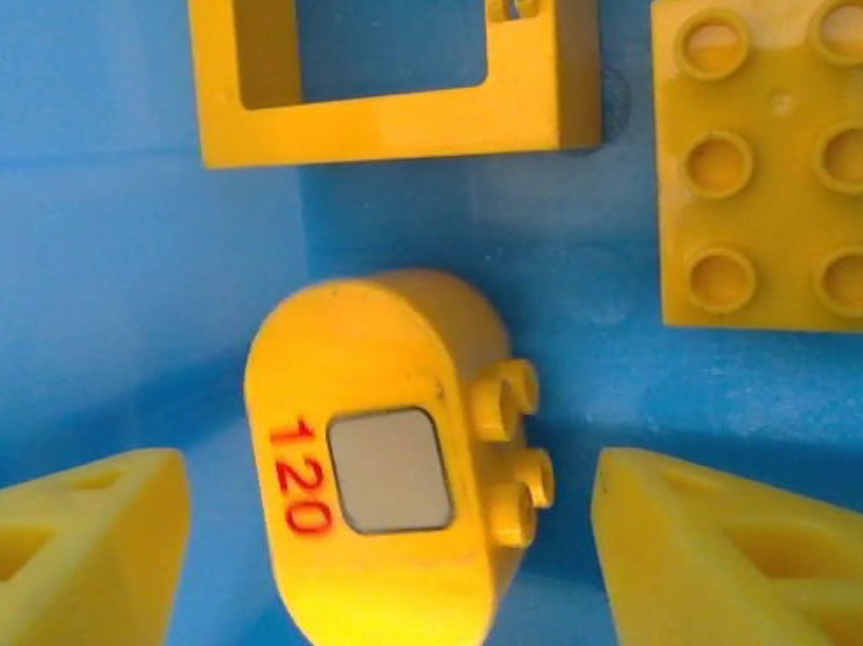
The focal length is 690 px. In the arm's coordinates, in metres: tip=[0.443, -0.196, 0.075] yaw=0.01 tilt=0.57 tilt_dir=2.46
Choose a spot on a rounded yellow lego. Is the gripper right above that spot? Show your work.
Rounded yellow lego: pixel (403, 482)
Spot straight below the gripper: (435, 443)
Gap right in the picture ≈ -0.006 m
Gap up in the picture ≈ -0.008 m
Picture right, in the arm's axes = (cos(yaw), sin(yaw)) = (cos(0.01), sin(0.01)) = (1.000, 0.010)
Picture up, in the arm's axes = (-sin(yaw), cos(yaw)) = (-0.010, 1.000)
Move = gap right × picture right + gap up × picture up = -0.006 × (1.000, 0.010) + (-0.008) × (-0.010, 1.000) = (-0.006, -0.008) m
Goal = tip + move = (0.443, -0.196) + (-0.006, -0.008) = (0.437, -0.204) m
Length of the move = √((-0.006)² + (-0.008)²) = 0.010 m
Lined up (within 0.02 m)? 0.010 < 0.02, so yes
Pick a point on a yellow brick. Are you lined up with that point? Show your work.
Yellow brick: pixel (788, 79)
Spot straight below the gripper: (435, 443)
Gap right in the picture ≈ 0.046 m
Gap up in the picture ≈ 0.054 m
Picture right, in the arm's axes = (cos(yaw), sin(yaw)) = (cos(0.01), sin(0.01)) = (1.000, 0.010)
Picture up, in the arm's axes = (-sin(yaw), cos(yaw)) = (-0.010, 1.000)
Move = gap right × picture right + gap up × picture up = 0.046 × (1.000, 0.010) + 0.054 × (-0.010, 1.000) = (0.045, 0.054) m
Goal = tip + move = (0.443, -0.196) + (0.045, 0.054) = (0.488, -0.142) m
Length of the move = √(0.045² + 0.054²) = 0.070 m
Lined up (within 0.02 m)? 0.070 ≥ 0.02, so no
